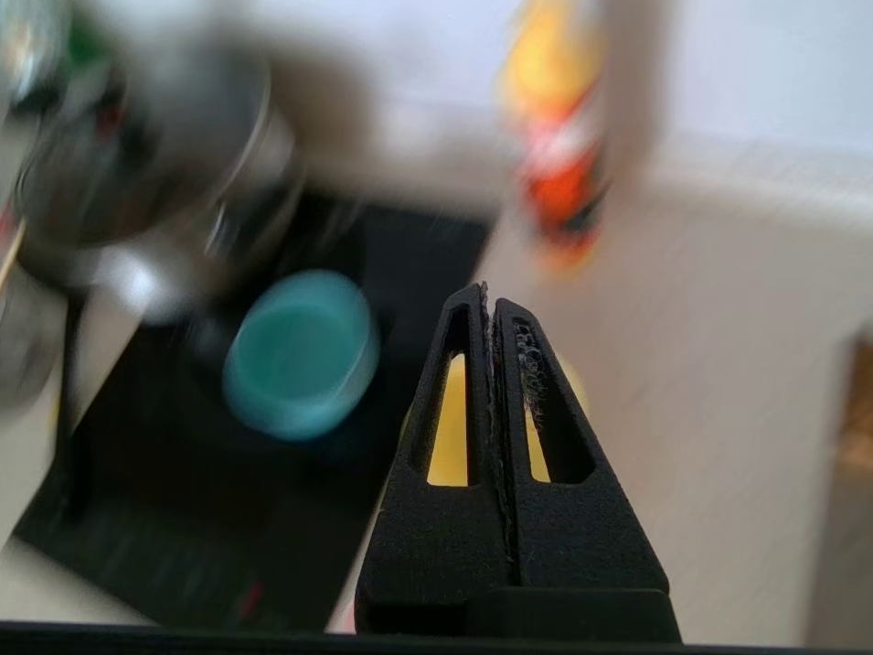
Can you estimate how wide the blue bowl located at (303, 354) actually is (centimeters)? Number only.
11.9
